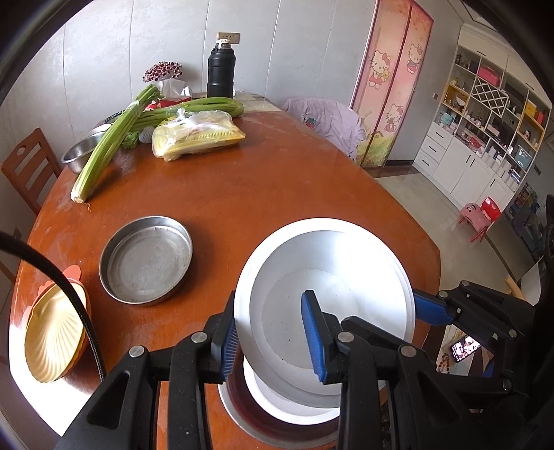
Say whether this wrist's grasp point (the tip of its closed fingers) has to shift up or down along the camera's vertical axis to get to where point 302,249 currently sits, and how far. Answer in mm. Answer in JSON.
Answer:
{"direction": "up", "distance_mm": 30}

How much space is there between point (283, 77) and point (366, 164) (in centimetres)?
142.8

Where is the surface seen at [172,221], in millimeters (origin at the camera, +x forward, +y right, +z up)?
(274, -145, 30)

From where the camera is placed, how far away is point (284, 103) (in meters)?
1.187

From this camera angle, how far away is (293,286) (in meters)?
0.148

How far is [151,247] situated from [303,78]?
1.406m

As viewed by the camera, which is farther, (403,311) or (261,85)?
(261,85)

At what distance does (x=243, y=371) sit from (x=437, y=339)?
0.286 metres

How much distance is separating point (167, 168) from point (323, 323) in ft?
1.451

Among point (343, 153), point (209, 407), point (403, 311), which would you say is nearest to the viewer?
point (403, 311)

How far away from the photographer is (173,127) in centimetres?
40.9

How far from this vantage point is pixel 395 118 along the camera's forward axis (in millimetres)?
1667

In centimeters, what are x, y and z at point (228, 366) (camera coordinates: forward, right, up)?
(7.2, -1.8, -4.9)

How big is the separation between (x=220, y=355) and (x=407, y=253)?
14.23 inches

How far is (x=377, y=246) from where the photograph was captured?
12.3 centimetres

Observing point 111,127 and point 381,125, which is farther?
point 381,125

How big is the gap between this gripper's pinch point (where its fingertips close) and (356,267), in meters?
0.061

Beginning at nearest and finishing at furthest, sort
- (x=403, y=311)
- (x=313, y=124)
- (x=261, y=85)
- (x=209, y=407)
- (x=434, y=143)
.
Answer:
(x=403, y=311) < (x=209, y=407) < (x=261, y=85) < (x=313, y=124) < (x=434, y=143)

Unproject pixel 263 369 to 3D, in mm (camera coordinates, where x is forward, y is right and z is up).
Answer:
(83, -5, -57)

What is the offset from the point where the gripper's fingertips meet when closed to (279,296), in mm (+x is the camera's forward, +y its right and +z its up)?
(11, 3, -3)

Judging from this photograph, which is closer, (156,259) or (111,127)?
(156,259)

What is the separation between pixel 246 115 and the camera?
662 mm

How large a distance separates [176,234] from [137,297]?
10.6 centimetres

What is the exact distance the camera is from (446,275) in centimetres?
134.1

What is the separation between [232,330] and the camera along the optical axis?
3.42 inches

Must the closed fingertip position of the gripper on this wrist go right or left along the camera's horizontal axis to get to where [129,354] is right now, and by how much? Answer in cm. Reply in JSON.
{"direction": "left", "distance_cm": 5.6}

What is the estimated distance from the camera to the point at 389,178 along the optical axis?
83.96 inches
